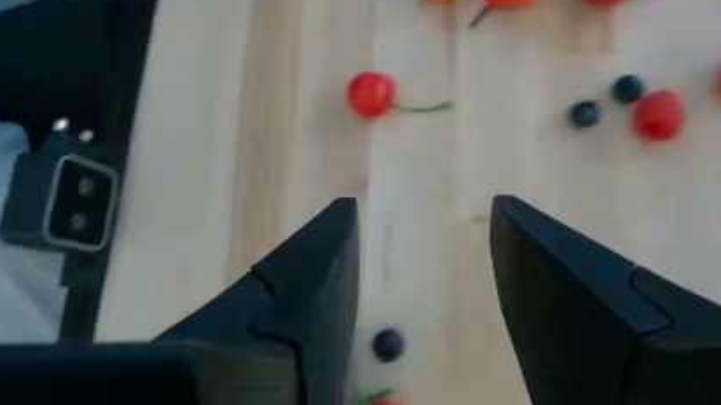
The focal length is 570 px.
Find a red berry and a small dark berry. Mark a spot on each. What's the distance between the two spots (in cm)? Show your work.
Red berry: pixel (659, 109), depth ≈ 27.8 cm
Small dark berry: pixel (627, 89), depth ≈ 29.3 cm
Gap in the image plane ≈ 1.4 cm
Depth gap = 29.3 - 27.8 = 1.5 cm
Straight-line distance = sqrt(gap in the image plane^2 + depth gap^2) = sqrt(1.4^2 + 1.5^2) = 2.1 cm
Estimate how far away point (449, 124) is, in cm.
30.8
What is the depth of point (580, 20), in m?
0.317
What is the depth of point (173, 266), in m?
0.303
